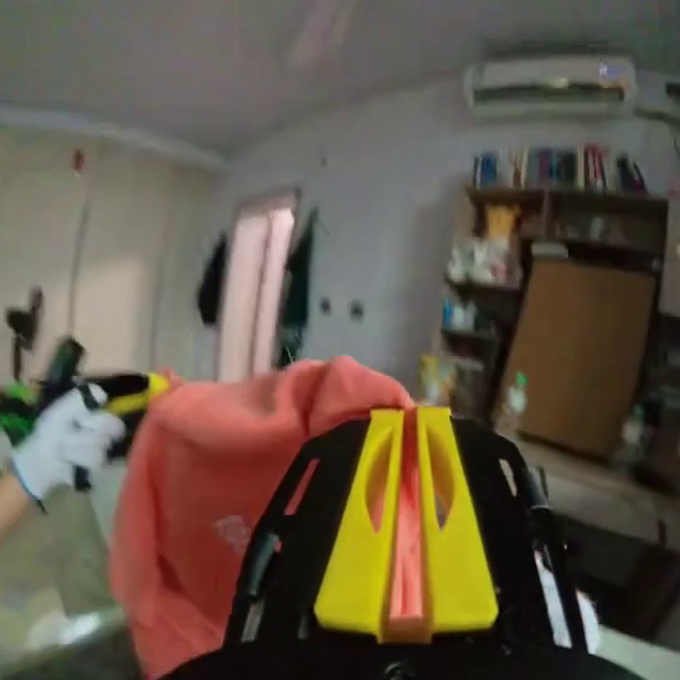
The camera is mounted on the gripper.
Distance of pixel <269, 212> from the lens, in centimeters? about 331.7 centimeters
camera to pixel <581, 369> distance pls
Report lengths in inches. about 44.4 inches
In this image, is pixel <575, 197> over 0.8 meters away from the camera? yes
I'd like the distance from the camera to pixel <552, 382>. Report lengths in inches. about 46.8 inches
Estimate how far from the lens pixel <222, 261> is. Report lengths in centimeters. about 351.0 centimeters
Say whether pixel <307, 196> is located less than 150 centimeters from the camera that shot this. no
